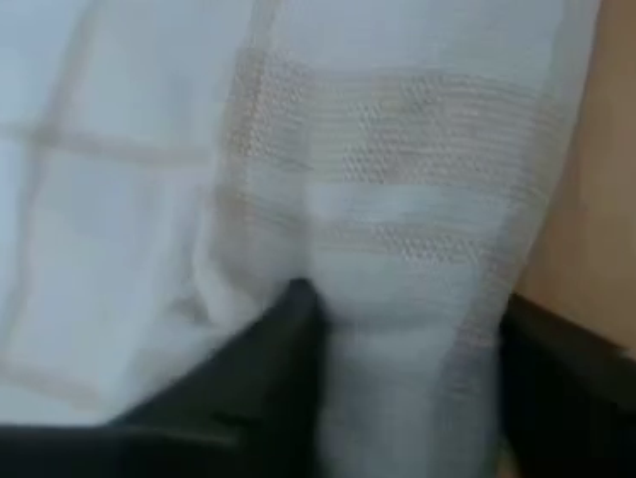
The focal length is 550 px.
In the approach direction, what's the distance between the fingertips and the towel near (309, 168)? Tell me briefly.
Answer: Approximately 15 millimeters.
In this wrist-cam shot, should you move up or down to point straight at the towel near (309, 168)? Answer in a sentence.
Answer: Move the hand up.
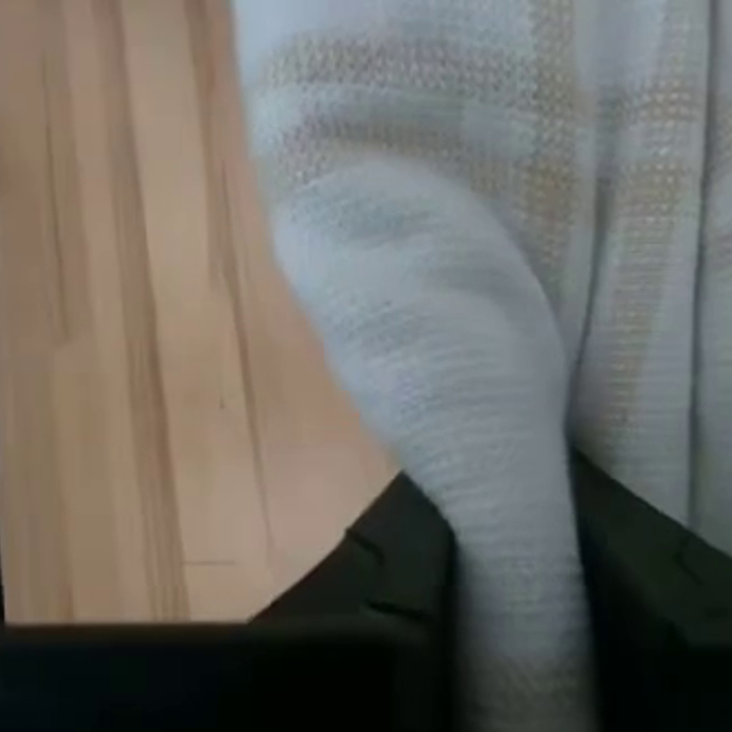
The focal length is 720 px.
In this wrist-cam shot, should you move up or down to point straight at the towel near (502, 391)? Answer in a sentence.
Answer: Move the hand up.
